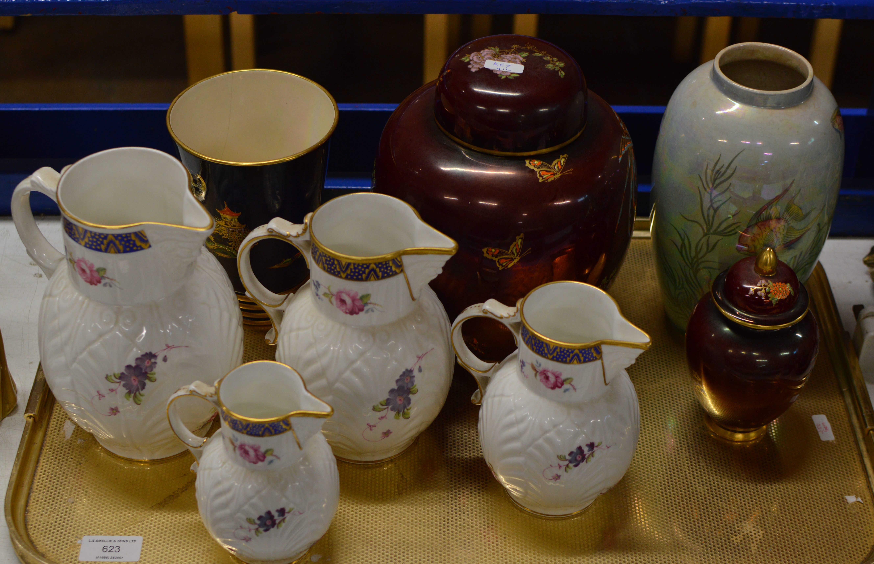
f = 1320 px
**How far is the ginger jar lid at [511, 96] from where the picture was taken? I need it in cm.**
about 99.5 cm

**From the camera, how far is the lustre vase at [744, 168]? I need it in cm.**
about 104.6 cm

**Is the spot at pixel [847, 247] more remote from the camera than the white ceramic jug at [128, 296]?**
yes

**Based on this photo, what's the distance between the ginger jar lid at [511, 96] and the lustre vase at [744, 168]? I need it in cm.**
about 20.0 cm

